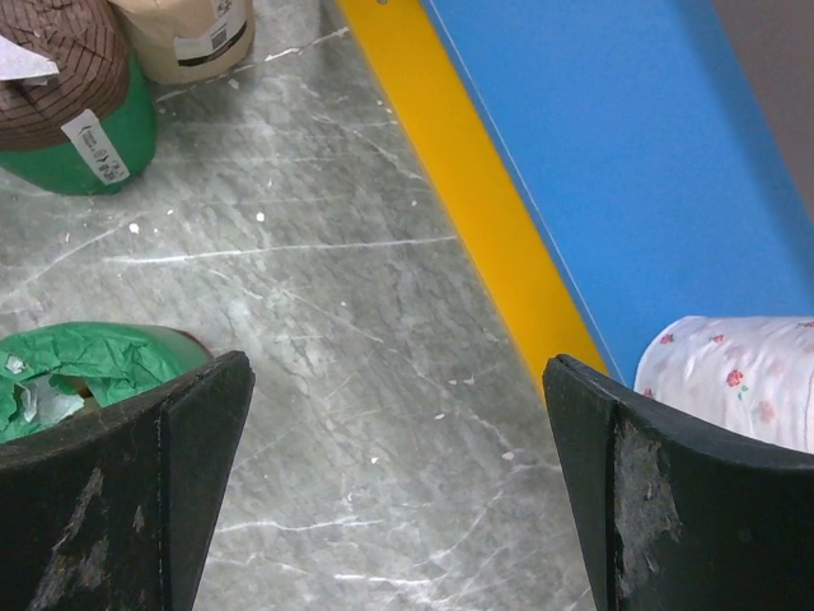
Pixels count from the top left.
> Suppose you stand behind the camera facing the same way. Which shoulder, left or right, is the blue board seen at <620, 113> farther from?
A. left B. right
A.
> Once the photo is flipped top to bottom, which side of the frame holds the blue board seen at <620, 113>, right or left?
A. right B. left
A.
> Is it false that the tan roll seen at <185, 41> sits left of the photo's centre?
A. yes B. no
B.
> After turning this image 90 degrees to the left, is the tan roll in the bottom or top half?
A. top B. bottom
B.
